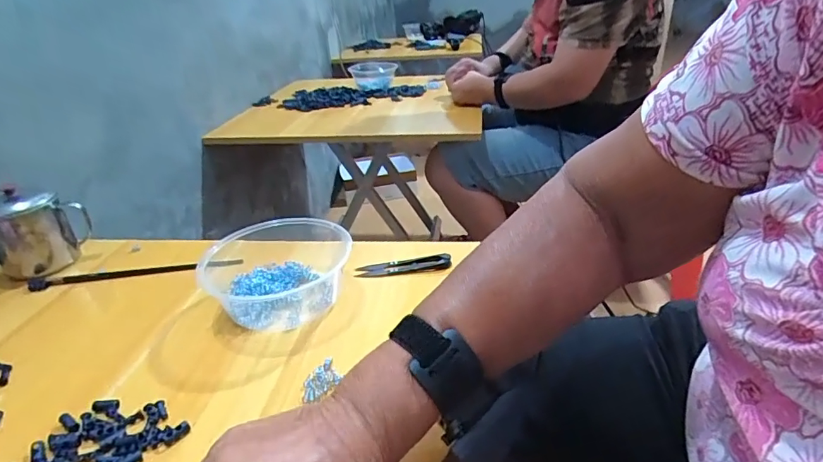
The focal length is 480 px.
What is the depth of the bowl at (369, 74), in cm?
135.9
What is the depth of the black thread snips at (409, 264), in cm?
52.8
